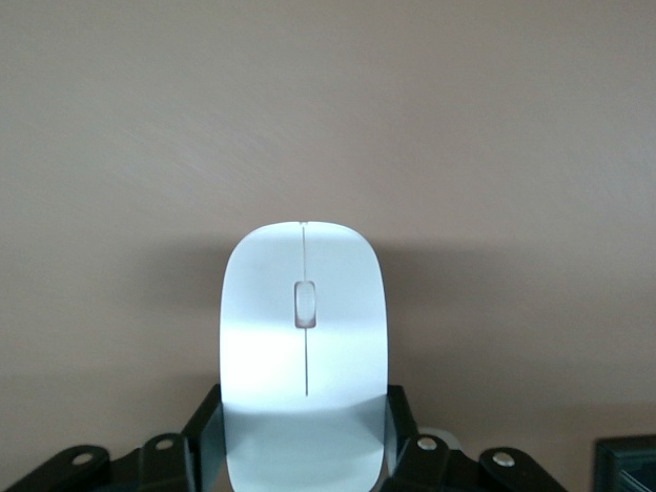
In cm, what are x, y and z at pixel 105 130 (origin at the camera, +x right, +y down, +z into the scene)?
(-9.8, -5.1, 18.0)

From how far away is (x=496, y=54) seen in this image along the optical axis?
0.638 feet

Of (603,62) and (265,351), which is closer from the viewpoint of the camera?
(265,351)

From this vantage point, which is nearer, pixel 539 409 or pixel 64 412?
pixel 64 412

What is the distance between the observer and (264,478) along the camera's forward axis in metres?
0.140

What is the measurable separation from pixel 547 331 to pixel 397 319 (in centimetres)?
8.2

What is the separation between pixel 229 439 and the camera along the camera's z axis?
0.139 meters

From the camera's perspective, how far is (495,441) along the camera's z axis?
8.47 inches

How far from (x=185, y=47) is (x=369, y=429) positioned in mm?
175

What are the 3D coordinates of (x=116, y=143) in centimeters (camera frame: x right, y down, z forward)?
(-9.4, -4.5, 18.1)

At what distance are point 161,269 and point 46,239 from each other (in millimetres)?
51

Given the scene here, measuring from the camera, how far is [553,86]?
7.83 inches

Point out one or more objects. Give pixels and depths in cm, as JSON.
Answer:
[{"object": "mouse", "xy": [304, 348], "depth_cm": 14.2}]

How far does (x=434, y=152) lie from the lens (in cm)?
19.6

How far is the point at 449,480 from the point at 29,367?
7.40 inches

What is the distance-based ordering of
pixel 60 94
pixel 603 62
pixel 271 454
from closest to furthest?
pixel 271 454 → pixel 60 94 → pixel 603 62

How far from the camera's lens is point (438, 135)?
7.70 inches

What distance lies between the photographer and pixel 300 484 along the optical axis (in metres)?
0.141
